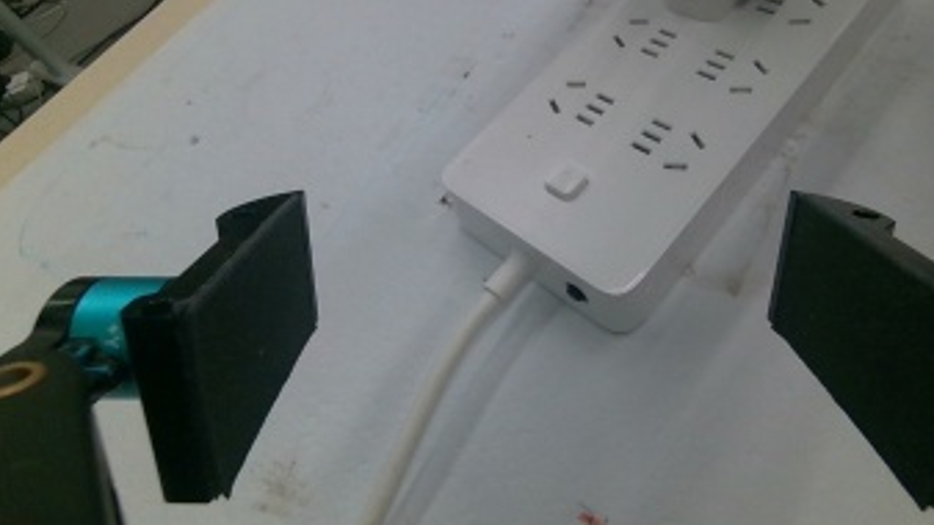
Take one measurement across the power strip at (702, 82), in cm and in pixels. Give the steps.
Real size: about 8.9 cm
Edge pixels: (612, 11), (780, 145)
Apparent size = sqrt((780 - 612)^2 + (145 - 11)^2) = 215 px
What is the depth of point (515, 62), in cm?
29.8
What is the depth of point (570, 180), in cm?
21.1
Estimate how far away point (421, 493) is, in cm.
19.6
